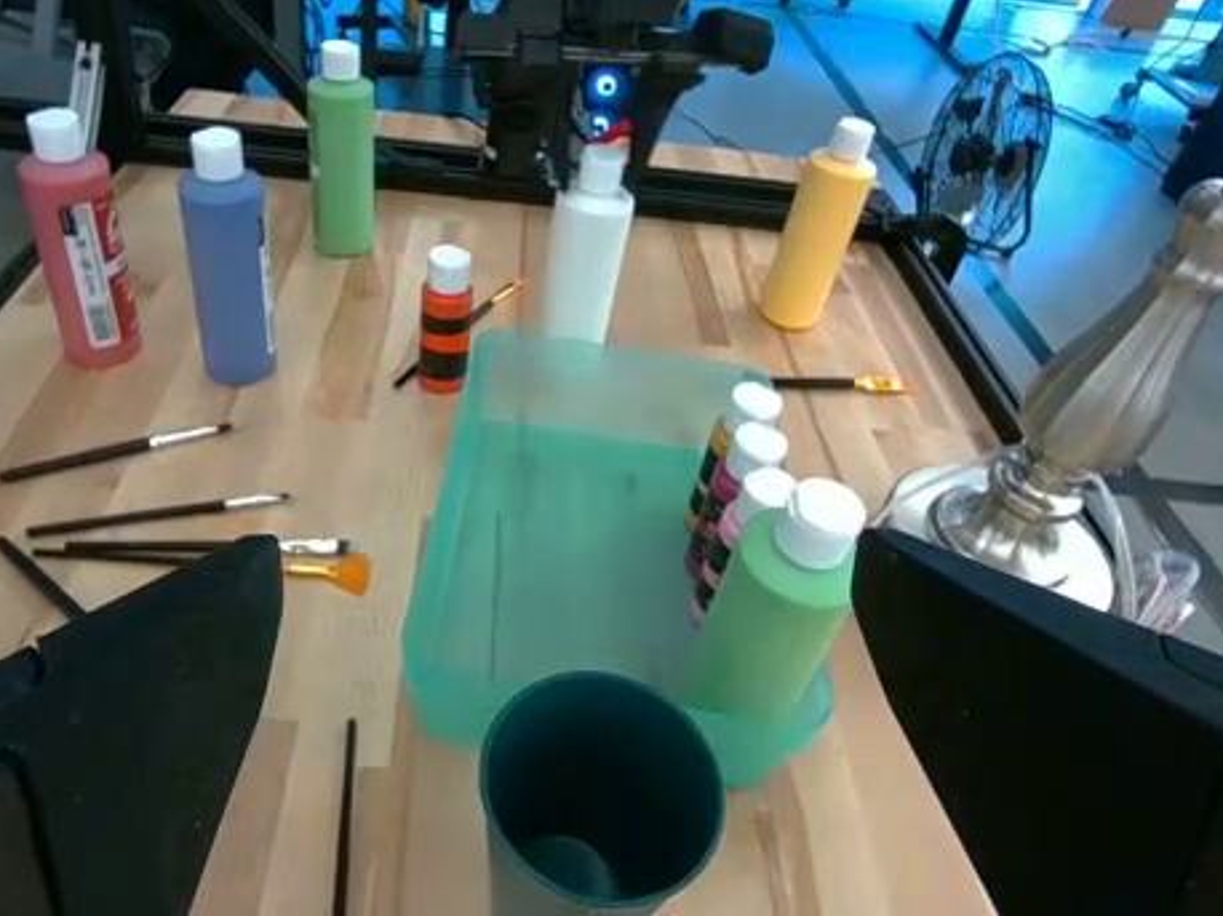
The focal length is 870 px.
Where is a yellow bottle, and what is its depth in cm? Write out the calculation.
Pixel: (837, 182)
Endpoints: (780, 324), (861, 120)
Size in the image = √((861 - 780)² + (324 - 120)²) = 219 px
True size ≈ 16.3 cm
Depth = focal length · true size / size in the image = 870 · 16.3 / 219 = 64.8 cm
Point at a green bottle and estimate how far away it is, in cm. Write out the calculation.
Pixel: (337, 92)
Endpoints: (339, 41), (343, 254)
Size in the image = √((343 - 339)² + (254 - 41)²) = 213 px
True size ≈ 16.3 cm
Depth = focal length · true size / size in the image = 870 · 16.3 / 213 = 66.6 cm
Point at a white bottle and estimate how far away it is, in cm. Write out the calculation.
Pixel: (594, 209)
Endpoints: (552, 235), (623, 247)
Size in the image = √((623 - 552)² + (247 - 235)²) = 72 px
True size ≈ 4.6 cm
Depth = focal length · true size / size in the image = 870 · 4.6 / 72 = 55.6 cm
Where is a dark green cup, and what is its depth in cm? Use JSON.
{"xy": [599, 773], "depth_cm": 34.3}
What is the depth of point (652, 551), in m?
0.508
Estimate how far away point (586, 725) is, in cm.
32.7
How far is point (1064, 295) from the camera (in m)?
2.621
